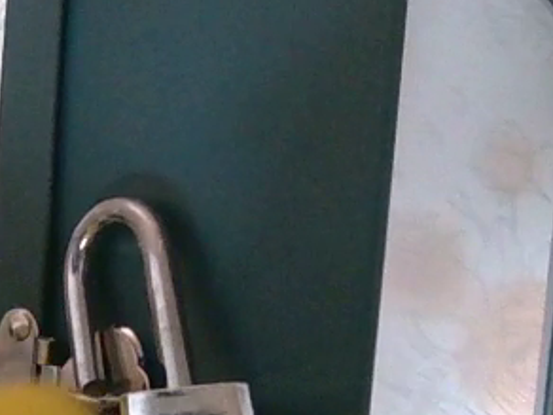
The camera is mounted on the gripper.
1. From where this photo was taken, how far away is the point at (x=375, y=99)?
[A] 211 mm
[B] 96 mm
B
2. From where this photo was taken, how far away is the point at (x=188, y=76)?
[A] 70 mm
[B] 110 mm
B
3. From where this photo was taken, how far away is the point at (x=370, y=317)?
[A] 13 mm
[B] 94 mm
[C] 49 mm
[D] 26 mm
B
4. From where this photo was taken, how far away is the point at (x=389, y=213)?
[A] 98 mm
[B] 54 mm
A
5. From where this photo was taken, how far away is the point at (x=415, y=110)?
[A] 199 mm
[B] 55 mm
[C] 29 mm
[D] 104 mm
D
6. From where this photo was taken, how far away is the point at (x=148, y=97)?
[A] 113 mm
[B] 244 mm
A
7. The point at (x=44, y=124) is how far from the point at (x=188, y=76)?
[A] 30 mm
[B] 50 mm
A
